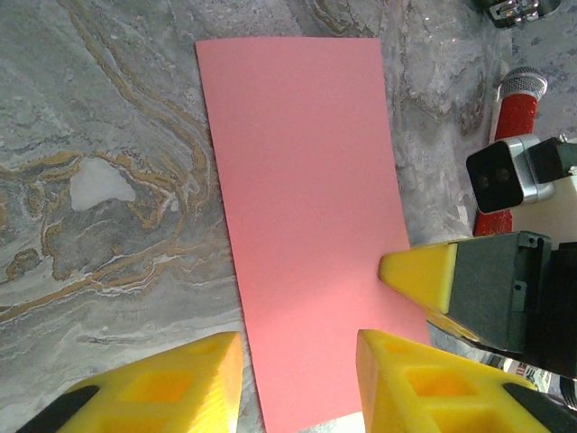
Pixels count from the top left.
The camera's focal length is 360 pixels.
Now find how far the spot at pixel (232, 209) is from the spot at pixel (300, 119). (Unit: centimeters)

About 6 centimeters.

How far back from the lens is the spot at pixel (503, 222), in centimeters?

About 39 centimeters.

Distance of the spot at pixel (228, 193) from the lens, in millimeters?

About 164 millimeters.

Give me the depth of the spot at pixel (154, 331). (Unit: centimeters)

About 14 centimeters.

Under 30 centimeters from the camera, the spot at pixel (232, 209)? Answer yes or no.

Yes.

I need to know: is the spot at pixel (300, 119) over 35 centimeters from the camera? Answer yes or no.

No.

